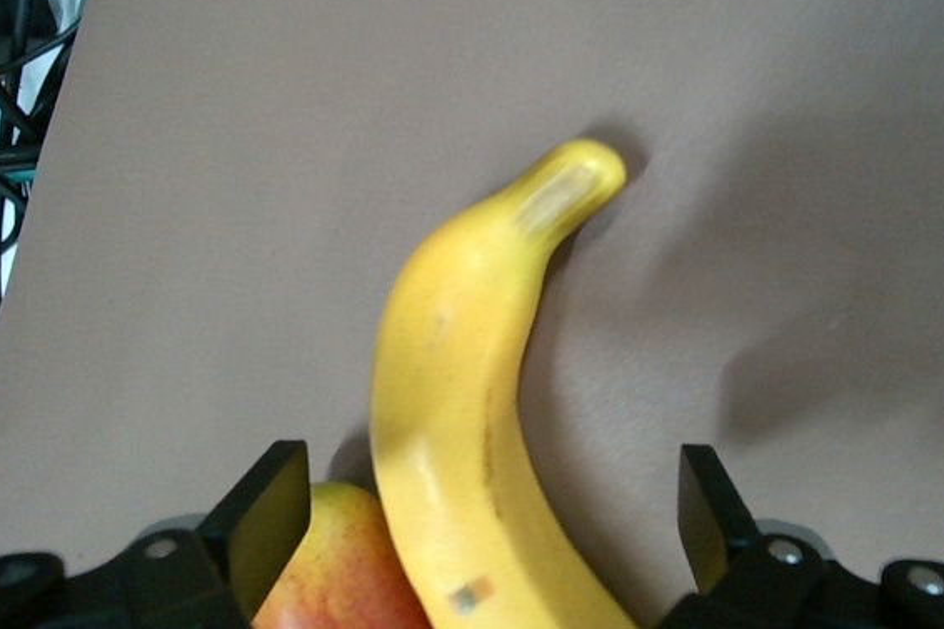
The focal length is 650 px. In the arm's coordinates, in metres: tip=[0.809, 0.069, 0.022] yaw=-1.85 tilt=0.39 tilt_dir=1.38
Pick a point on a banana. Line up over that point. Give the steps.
Banana: pixel (471, 379)
Where the gripper would land: (493, 480)
Offset right in the picture ≈ -0.001 m
Offset up in the picture ≈ 0.029 m
Picture right, in the arm's axes = (cos(yaw), sin(yaw)) = (cos(-1.85), sin(-1.85)) = (-0.276, -0.961)
Picture up, in the arm's axes = (-sin(yaw), cos(yaw)) = (0.961, -0.276)
Move = offset right × picture right + offset up × picture up = -0.001 × (-0.276, -0.961) + 0.029 × (0.961, -0.276) = (0.028, -0.007) m
Goal = tip + move = (0.809, 0.069) + (0.028, -0.007) = (0.837, 0.062) m
Length of the move = √(0.028² + (-0.007)²) = 0.029 m
Lined up before moving (within 0.02 m)? 0.029 ≥ 0.02, so no
